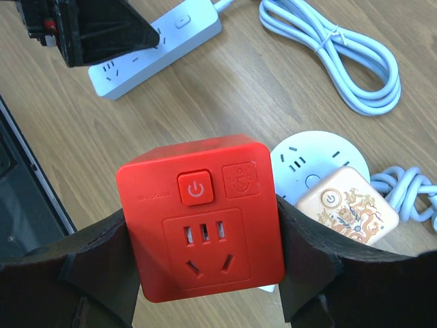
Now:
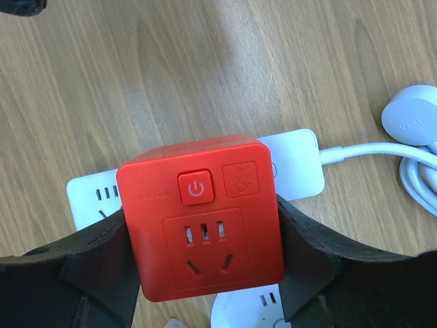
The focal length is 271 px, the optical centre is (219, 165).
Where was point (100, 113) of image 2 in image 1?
[159, 107]
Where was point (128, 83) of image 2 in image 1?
[170, 83]
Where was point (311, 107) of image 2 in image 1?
[280, 50]
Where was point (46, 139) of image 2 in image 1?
[132, 135]
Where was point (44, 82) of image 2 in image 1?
[123, 103]
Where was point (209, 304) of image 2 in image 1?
hidden
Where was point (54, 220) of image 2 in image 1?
hidden
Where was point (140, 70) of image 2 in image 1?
[175, 74]
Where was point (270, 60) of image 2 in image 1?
[246, 36]
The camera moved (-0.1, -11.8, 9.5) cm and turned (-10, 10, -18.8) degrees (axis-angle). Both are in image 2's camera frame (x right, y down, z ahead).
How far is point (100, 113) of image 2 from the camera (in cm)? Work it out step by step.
Match in image 1: (159, 107)
Lens distortion: small
Without the rotation = (159, 107) rotated by (10, -10, 18.8) degrees = (135, 24)
Disparity in y = 24 − 113 = -89 px
Pixels from centre = 24 − 165 = -141 px
Depth = (focal length × move down − pixels from centre × move ahead) ÷ disparity = (271 × (-11.8) − (-141) × 9.5) ÷ (-89) = (-3197.8 − (-1339.5)) ÷ (-89) = -1858.3 ÷ (-89) = 20.9 cm
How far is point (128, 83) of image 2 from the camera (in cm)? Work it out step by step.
Match in image 1: (170, 83)
Lens distortion: small
Without the rotation = (170, 83) rotated by (10, -10, 18.8) degrees = (155, 2)
Disparity in y = 2 − 83 = -81 px
Pixels from centre = 2 − 165 = -163 px
Depth = (focal length × move down − pixels from centre × move ahead) ÷ disparity = (271 × (-11.8) − (-163) × 9.5) ÷ (-81) = (-3197.8 − (-1548.5)) ÷ (-81) = -1649.3 ÷ (-81) = 20.4 cm
